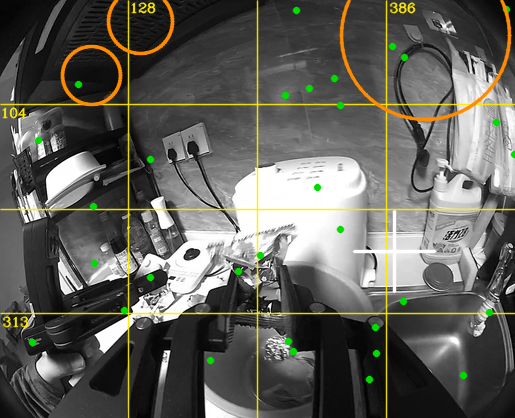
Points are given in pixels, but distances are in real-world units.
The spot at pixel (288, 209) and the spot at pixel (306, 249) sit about 6.0 cm from each other.
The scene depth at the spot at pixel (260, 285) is 11.0 cm.
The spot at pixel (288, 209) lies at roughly 23.8 cm from the camera.
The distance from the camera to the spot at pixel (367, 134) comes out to 33.9 cm.
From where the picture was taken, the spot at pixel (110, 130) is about 47.6 cm away.
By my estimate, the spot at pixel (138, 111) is 52.1 cm from the camera.
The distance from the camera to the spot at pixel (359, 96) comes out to 30.5 cm.
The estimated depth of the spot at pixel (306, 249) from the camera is 25.4 cm.
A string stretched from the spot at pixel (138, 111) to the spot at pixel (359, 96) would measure 66.9 cm.
